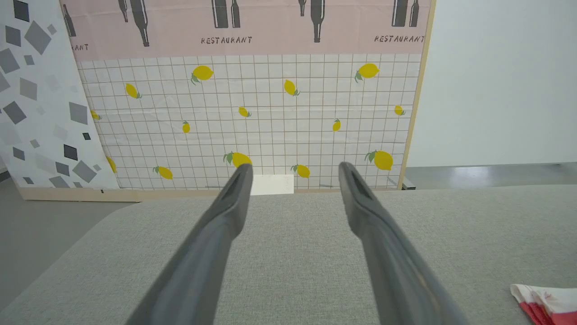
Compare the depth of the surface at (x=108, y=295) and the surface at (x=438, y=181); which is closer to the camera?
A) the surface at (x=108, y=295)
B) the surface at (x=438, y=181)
A)
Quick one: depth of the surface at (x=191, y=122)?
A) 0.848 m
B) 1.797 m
A)
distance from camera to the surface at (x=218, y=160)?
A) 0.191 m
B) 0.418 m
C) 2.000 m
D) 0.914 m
D)
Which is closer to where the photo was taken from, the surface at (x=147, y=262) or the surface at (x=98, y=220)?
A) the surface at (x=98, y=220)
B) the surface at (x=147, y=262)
B)
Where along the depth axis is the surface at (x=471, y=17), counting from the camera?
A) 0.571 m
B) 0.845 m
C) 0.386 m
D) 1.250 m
B)
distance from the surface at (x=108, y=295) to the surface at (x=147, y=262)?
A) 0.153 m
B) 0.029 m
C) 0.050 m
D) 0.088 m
C)
